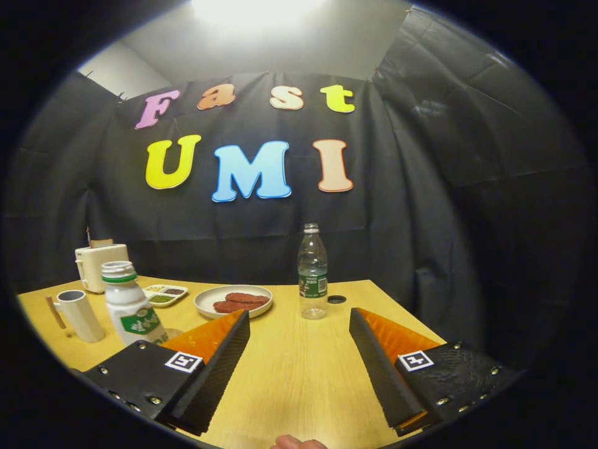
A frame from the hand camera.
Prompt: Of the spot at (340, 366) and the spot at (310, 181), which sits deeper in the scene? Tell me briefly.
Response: It would be the spot at (310, 181).

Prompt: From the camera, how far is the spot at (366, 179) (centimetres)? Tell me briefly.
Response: It's 85.4 centimeters away.

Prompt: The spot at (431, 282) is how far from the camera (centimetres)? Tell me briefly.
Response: Roughly 67.0 centimeters from the viewpoint.

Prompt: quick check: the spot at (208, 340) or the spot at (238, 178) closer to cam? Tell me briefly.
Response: The spot at (208, 340), I think.

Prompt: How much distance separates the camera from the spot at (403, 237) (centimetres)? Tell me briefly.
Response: I'd say 78.0 centimeters.

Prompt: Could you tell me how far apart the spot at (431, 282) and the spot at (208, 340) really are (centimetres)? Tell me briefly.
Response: Close to 84.6 centimeters.

